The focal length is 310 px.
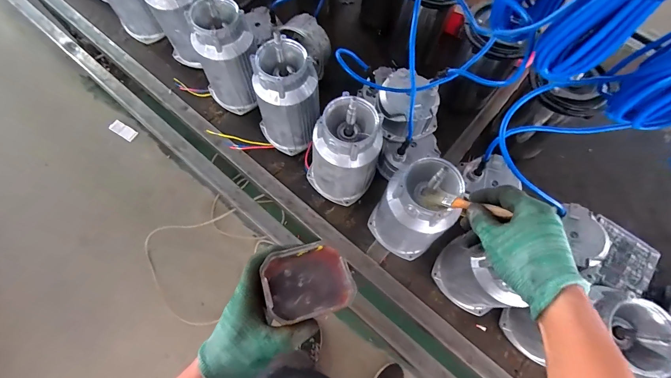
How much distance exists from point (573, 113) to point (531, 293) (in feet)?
1.329

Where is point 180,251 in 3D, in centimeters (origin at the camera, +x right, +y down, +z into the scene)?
(-72.8, 29.2, 144.0)

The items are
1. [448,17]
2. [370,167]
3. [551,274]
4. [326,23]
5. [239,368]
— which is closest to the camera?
[551,274]

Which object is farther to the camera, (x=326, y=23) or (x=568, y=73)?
(x=326, y=23)

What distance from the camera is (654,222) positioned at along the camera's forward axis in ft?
2.268

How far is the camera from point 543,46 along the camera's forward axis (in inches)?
15.08

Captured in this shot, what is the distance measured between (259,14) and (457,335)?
846mm

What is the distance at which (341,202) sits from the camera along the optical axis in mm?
649

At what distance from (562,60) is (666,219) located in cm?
60.7

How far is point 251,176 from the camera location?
67.3 cm

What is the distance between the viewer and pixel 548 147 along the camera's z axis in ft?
2.291

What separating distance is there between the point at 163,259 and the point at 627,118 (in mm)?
1668

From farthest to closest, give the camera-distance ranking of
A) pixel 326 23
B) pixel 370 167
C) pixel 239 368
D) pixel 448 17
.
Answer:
pixel 326 23
pixel 448 17
pixel 370 167
pixel 239 368

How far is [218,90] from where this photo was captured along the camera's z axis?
2.270ft

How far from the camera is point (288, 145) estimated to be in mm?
684

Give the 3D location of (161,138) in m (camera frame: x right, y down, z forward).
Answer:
(-0.402, -0.117, 0.709)

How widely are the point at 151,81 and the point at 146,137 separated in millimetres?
1011

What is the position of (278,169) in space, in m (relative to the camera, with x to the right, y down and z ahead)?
(-0.131, -0.045, 0.697)

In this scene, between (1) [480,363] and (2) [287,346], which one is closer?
(2) [287,346]

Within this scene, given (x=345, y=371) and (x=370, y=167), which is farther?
(x=345, y=371)

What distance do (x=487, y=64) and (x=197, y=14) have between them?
57.9 cm

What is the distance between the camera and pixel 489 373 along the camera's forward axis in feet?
1.826

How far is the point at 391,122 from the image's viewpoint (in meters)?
0.615
